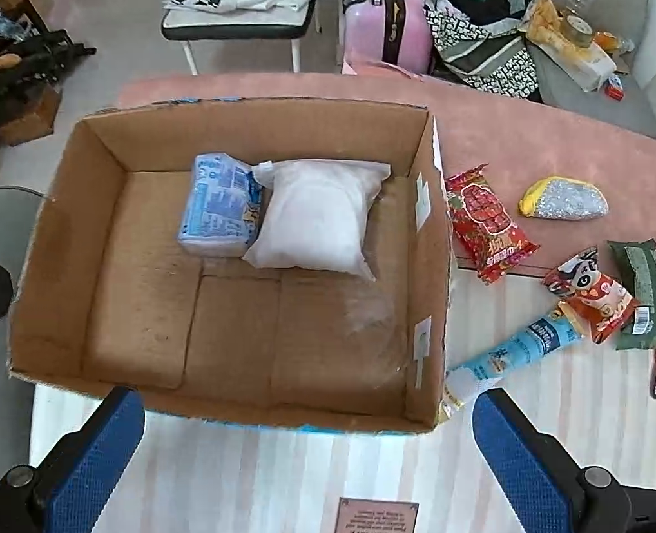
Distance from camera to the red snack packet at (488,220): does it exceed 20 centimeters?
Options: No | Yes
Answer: Yes
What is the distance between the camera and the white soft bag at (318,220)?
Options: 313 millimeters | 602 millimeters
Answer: 313 millimeters
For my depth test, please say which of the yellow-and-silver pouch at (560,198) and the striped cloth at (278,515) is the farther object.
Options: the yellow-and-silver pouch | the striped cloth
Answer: the yellow-and-silver pouch
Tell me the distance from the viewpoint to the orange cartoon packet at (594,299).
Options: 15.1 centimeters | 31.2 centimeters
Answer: 31.2 centimeters
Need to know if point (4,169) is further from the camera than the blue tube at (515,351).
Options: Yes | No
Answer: Yes
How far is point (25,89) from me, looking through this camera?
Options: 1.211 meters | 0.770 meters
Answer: 1.211 meters
